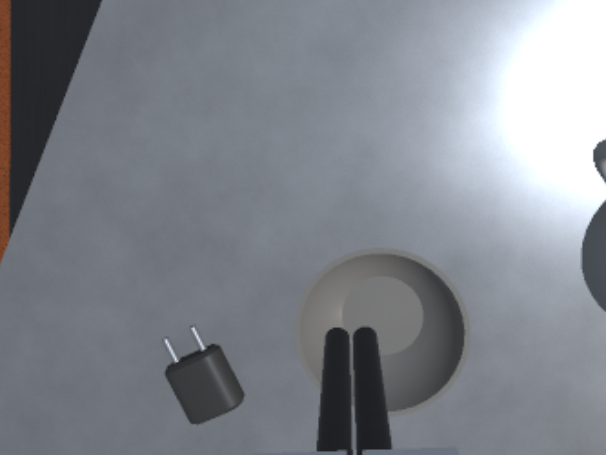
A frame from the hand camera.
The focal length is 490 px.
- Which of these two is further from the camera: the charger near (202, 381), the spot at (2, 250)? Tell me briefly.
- Looks like the spot at (2, 250).
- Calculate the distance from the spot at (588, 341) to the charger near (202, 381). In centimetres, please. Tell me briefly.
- 22.5 cm or so.
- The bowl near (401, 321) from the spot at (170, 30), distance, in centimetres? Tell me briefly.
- Looks like 21.5 cm.
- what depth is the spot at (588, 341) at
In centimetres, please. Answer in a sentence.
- The spot at (588, 341) sits about 26.7 cm away.
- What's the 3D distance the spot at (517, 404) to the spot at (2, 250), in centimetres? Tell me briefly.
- Looks like 131.2 cm.
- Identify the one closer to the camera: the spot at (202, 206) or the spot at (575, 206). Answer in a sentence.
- Pretty sure it's the spot at (575, 206).
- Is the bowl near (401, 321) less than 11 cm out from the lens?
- no
